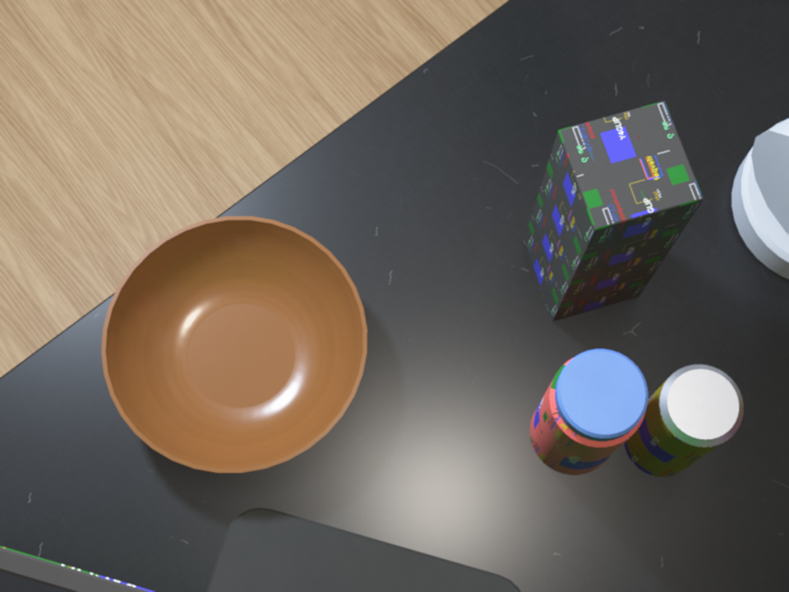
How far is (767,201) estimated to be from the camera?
2.982ft

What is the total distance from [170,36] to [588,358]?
1.28m

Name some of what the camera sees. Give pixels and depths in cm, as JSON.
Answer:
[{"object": "jar", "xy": [588, 411], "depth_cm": 77.2}, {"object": "box", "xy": [609, 209], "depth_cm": 74.4}]

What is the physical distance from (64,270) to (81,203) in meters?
0.10

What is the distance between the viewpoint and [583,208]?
0.75 metres

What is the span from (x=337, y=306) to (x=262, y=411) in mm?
95

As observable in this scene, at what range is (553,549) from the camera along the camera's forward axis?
2.910 feet

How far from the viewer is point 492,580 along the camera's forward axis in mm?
871

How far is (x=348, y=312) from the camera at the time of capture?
2.963ft

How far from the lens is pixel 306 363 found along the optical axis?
0.92 metres

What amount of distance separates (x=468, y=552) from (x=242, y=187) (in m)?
1.03

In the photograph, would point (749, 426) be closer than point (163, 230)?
Yes

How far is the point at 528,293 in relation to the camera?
0.94 metres

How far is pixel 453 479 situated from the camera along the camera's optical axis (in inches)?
35.48

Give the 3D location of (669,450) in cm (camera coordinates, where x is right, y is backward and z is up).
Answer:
(18.0, -81.3, -10.1)

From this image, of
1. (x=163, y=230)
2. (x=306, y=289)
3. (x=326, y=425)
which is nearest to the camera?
(x=326, y=425)

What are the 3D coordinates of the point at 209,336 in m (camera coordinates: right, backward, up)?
(-0.138, -0.927, -0.030)

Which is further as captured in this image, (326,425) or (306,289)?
(306,289)
